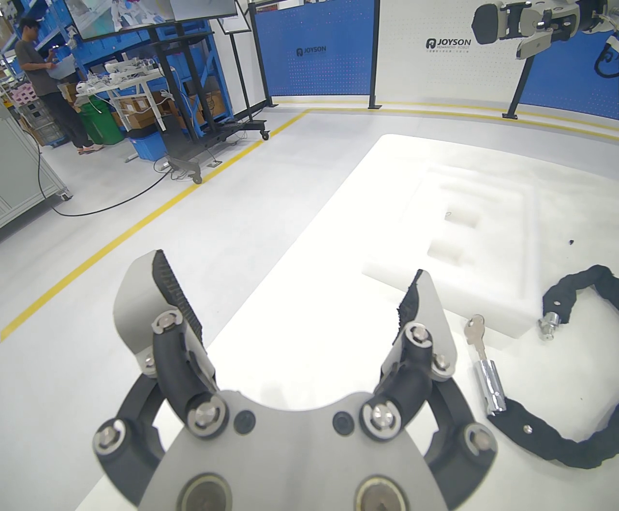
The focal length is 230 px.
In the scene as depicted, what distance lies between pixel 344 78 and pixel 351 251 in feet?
10.658

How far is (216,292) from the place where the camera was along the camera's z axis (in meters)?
1.105

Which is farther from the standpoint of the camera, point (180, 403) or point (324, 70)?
point (324, 70)

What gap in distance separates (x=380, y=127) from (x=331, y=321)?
260.4 centimetres

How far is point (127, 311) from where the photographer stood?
0.082 metres

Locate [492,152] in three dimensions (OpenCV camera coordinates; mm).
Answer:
(503, -276, 560)

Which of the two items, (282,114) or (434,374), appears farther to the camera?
(282,114)

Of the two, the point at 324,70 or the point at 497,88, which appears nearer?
the point at 497,88

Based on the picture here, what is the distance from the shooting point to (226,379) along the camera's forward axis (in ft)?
0.835

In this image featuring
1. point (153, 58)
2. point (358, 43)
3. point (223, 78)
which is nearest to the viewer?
point (153, 58)

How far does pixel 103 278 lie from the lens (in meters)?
1.261

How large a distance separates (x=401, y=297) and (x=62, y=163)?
452.8 cm

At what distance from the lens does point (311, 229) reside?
1.363 feet

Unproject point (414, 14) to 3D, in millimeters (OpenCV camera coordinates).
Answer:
(1134, -2359, 2010)

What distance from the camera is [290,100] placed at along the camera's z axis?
324.8 cm

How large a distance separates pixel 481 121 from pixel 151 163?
11.286 ft

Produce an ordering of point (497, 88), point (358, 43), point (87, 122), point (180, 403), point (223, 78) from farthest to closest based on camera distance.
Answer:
point (87, 122)
point (223, 78)
point (358, 43)
point (497, 88)
point (180, 403)

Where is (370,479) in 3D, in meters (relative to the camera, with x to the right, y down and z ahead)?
(0.017, 0.049, 0.049)

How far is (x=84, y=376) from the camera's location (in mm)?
874

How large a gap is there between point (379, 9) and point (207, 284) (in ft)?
10.063

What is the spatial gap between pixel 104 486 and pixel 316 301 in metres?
0.288

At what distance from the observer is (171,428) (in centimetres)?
22.3

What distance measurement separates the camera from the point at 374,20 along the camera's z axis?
7.182 ft
